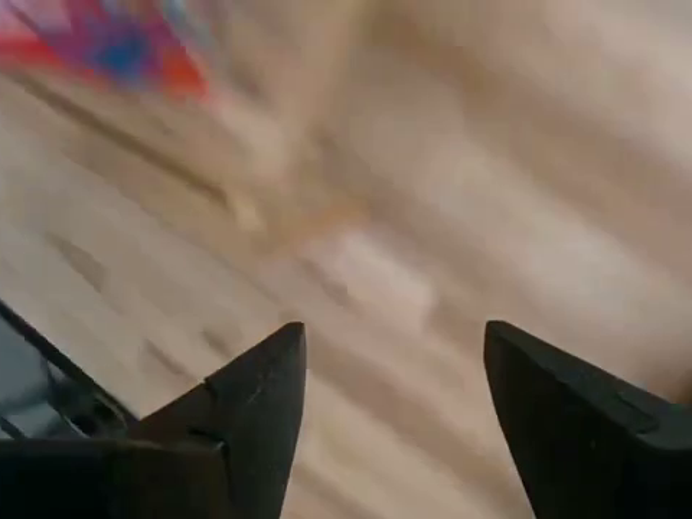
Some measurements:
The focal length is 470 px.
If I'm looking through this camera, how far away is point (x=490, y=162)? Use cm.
33.4
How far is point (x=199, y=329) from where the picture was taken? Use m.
0.461
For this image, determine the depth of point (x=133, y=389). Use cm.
51.0
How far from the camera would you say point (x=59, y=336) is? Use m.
0.542
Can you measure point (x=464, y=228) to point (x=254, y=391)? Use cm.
30.0
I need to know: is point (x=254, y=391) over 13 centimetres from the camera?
Nope.
